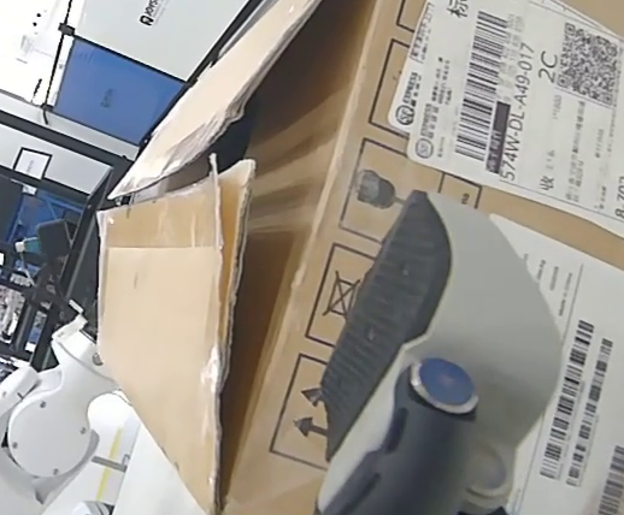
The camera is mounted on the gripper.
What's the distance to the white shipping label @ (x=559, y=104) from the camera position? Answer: 25.1 centimeters
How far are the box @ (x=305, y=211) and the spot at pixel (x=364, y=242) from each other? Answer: 2.2 centimeters
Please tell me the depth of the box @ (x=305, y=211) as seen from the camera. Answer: 21.6 centimeters
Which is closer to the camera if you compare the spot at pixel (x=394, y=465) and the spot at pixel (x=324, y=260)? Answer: The spot at pixel (x=394, y=465)
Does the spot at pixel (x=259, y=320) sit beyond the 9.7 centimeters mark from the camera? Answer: Yes
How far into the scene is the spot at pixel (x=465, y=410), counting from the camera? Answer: 8.5 centimeters
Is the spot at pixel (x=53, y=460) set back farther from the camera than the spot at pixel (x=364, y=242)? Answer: Yes
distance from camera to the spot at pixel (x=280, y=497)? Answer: 20.1 centimeters
